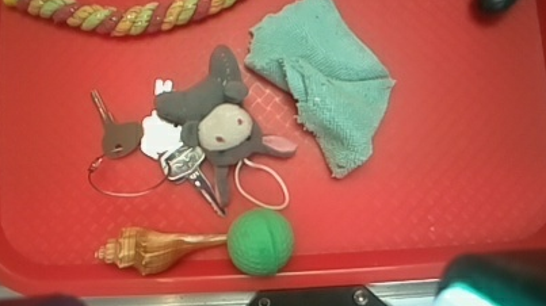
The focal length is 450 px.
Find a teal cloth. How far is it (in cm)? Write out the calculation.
Pixel: (325, 83)
Edge pixels: (274, 13), (373, 139)
Size in pixels = √((373 - 274)² + (139 - 13)²) = 160 px
Actual size ≈ 10.6 cm
Depth = focal length · actual size / size in pixels = 450 · 10.6 / 160 = 29.8 cm
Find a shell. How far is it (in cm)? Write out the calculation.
Pixel: (144, 251)
Edge pixels: (159, 272), (162, 232)
Size in pixels = √((162 - 159)² + (272 - 232)²) = 40 px
Actual size ≈ 2.5 cm
Depth = focal length · actual size / size in pixels = 450 · 2.5 / 40 = 28.1 cm
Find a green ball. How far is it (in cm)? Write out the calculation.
Pixel: (262, 243)
Edge pixels: (260, 209), (260, 275)
Size in pixels = 275 - 209 = 66 px
Actual size ≈ 4.0 cm
Depth = focal length · actual size / size in pixels = 450 · 4.0 / 66 = 27.3 cm
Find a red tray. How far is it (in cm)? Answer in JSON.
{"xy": [461, 225], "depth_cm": 29.4}
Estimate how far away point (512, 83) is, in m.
0.30
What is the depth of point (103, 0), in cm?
30.8
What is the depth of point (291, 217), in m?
0.29
